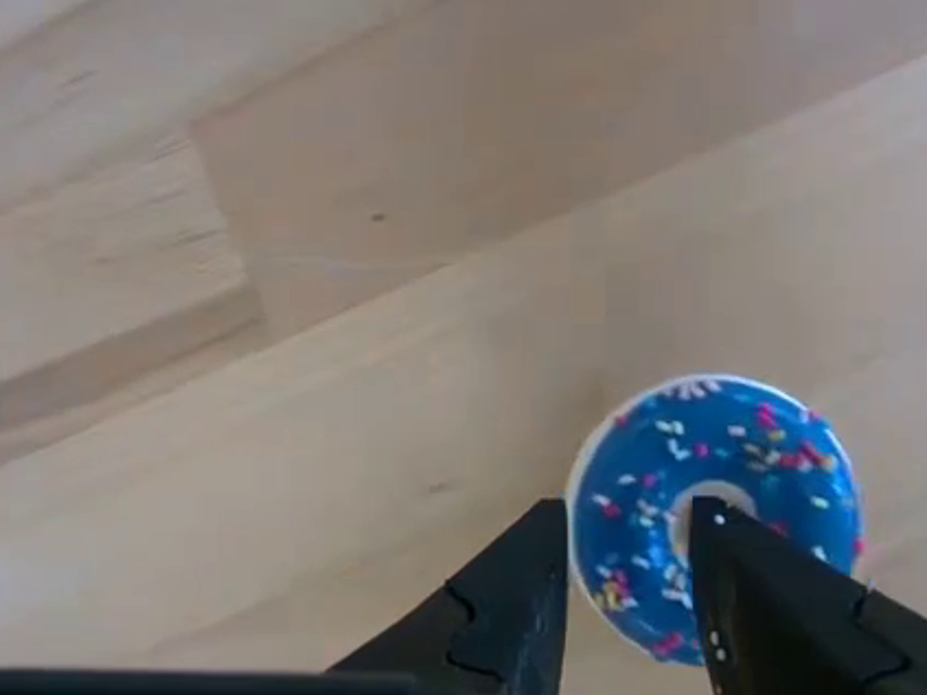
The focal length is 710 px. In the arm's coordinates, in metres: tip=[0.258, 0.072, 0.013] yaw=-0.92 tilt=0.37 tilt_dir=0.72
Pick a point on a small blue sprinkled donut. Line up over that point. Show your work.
Small blue sprinkled donut: pixel (781, 474)
Going straight down, the gripper lands at: (606, 525)
Error right in the picture ≈ 0.026 m
Error up in the picture ≈ 0.008 m
Picture right, in the arm's axes = (cos(yaw), sin(yaw)) = (cos(-0.92), sin(-0.92)) = (0.606, -0.796)
Picture up, in the arm's axes = (-sin(yaw), cos(yaw)) = (0.796, 0.606)
Move = error right * picture right + error up * picture up = 0.026 * (0.606, -0.796) + 0.008 * (0.796, 0.606) = (0.022, -0.016) m
New position = tip + move = (0.258, 0.072) + (0.022, -0.016) = (0.280, 0.056) m
Length of the move = sqrt(0.022^2 + (-0.016)^2) = 0.027 m
Lined up to begin with (within 0.02 m)? 0.027 >= 0.02, so no
